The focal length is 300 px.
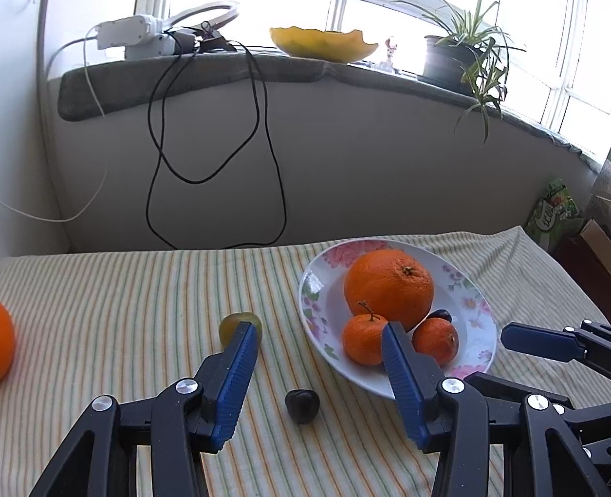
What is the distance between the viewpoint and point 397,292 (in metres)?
0.209

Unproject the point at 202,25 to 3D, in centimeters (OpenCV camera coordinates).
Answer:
(-21.1, -44.1, 44.8)

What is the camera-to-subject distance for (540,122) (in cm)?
142.8

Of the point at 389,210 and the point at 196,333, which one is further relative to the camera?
the point at 389,210

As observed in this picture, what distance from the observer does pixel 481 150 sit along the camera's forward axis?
0.546m

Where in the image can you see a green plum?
(233,325)

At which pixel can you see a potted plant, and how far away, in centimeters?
(462, 54), 39.7 centimeters

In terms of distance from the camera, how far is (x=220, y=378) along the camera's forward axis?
0.082m

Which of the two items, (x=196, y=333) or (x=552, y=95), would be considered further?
(x=552, y=95)

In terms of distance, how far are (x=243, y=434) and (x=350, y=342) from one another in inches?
3.74

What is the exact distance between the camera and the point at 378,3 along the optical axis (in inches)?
35.40

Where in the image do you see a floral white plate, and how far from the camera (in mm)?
[477,317], 236 mm

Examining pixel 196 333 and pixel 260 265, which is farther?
pixel 260 265

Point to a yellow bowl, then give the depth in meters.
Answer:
[320, 41], 0.386 meters

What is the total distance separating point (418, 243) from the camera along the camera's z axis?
14.29 inches

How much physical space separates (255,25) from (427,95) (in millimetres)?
851

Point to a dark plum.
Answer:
[302,405]

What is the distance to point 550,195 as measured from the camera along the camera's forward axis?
65.1 cm

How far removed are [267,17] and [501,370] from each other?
1.259m

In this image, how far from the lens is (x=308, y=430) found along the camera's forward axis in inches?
6.81

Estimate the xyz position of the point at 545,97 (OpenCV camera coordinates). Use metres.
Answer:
(1.561, -1.012, 1.308)

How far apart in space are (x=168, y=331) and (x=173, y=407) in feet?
0.558
